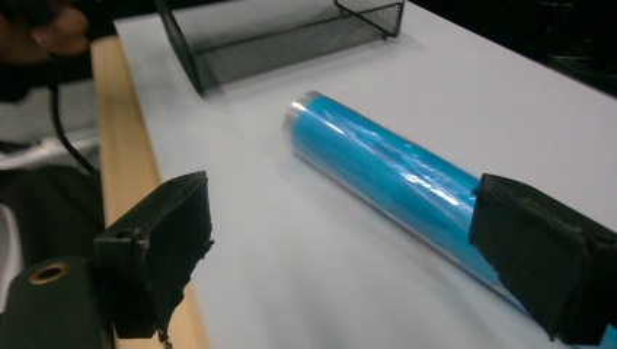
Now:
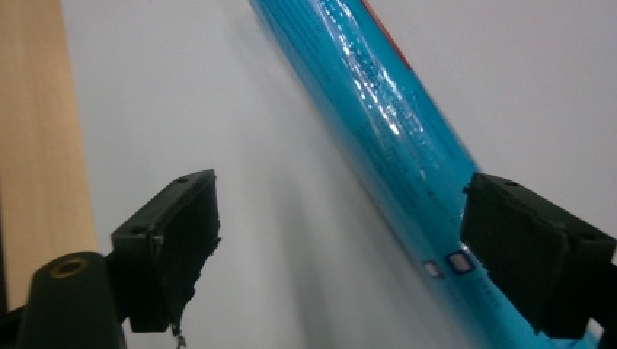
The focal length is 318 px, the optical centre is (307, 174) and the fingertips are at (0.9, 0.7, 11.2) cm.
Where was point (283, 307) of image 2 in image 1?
out of view
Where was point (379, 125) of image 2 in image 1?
[412, 183]
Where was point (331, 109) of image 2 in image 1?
[371, 187]
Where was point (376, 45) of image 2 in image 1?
[387, 137]
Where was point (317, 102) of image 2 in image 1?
[359, 188]
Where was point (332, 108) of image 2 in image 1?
[372, 185]
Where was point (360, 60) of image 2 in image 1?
[381, 147]
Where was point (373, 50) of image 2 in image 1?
[387, 140]
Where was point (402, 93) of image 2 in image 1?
[418, 159]
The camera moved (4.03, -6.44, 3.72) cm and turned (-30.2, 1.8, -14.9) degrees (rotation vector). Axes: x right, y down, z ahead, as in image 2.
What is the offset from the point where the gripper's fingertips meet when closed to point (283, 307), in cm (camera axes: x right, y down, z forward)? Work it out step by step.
Match in image 1: out of view, so can't triangulate
Estimated depth ≈ 19.1 cm
Right of the camera = (x − centre x) × depth / focal length = (283 − 307) × 19.1 / 318 = -1.4 cm
Down from the camera = (y − centre y) × depth / focal length = (307 − 174) × 19.1 / 318 = 8.0 cm
From the fingertips = (right, down, depth) − fingertips = (-1.4, 8.0, 19.1) − (0.9, 0.7, 11.2) = (-2.3, 7.3, 7.9) cm
Is that point where the fingertips would close? no
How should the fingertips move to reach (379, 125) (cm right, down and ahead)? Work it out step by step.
Match in image 1: (412, 183)
Lens distortion: small
Without the rotation = (412, 183) rotated by (30.2, -1.8, 14.9) degrees = (429, 35)
Shift in y = 35 − 125 = -90 px
Pixels from centre = 35 − 174 = -139 px
Depth = (focal length × move down − pixels from centre × move ahead) / shift = (318 × (-6.44) − (-139) × 3.72) / (-90) = (-2047.92 − (-517.08)) / (-90) = -1530.84 / (-90) = 17.0 cm
Right of the camera = (x − centre x) × depth / focal length = (379 − 307) × 17.0 / 318 = 3.8 cm
Down from the camera = (y − centre y) × depth / focal length = (125 − 174) × 17.0 / 318 = -2.6 cm
From the fingertips = (right, down, depth) − fingertips = (3.8, -2.6, 17.0) − (0.9, 0.7, 11.2) = (2.9, -3.3, 5.8) cm
Is that point where the fingertips would close? no
